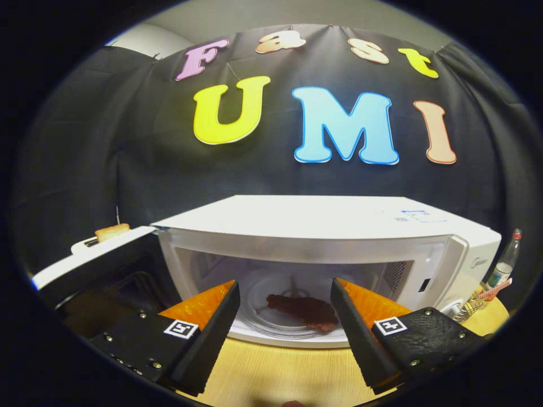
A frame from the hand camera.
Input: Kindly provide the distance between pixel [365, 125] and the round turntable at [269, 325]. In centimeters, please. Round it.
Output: 62 centimetres
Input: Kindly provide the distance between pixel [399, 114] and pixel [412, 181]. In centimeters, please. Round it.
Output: 26 centimetres
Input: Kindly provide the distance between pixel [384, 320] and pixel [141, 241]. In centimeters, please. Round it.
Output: 20 centimetres
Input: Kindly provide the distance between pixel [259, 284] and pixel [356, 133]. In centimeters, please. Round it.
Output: 53 centimetres
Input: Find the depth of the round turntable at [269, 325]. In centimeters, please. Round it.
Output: 21 centimetres
